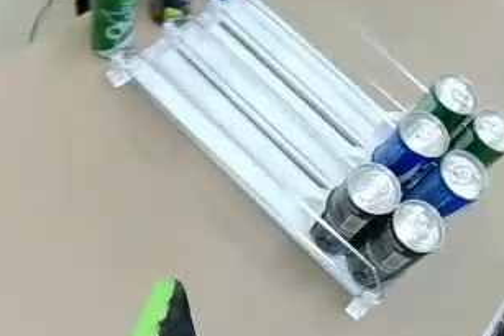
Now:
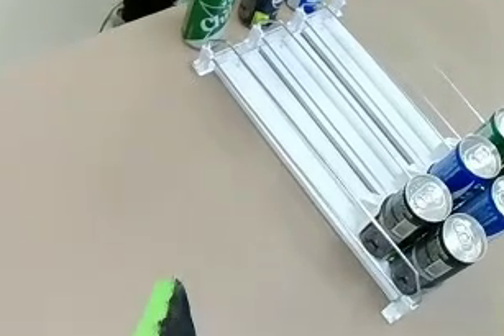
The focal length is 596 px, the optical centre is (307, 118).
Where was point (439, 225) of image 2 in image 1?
[388, 216]
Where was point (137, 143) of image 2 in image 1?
[59, 173]
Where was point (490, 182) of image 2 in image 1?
[438, 160]
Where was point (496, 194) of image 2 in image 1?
[447, 172]
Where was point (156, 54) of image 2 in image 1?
[68, 70]
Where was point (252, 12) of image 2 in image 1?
[161, 10]
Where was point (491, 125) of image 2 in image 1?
[433, 97]
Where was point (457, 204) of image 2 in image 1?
[406, 187]
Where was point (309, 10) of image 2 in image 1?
out of view
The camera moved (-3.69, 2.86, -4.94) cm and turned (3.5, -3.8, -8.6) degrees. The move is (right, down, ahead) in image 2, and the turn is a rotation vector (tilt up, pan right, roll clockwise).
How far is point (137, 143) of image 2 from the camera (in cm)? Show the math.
Same point in image 1: (59, 173)
Lens distortion: too large to triangulate
Estimated depth ≈ 62.9 cm
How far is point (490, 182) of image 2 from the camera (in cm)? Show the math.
Same point in image 1: (438, 160)
Lens distortion: too large to triangulate
Estimated depth ≈ 60.2 cm
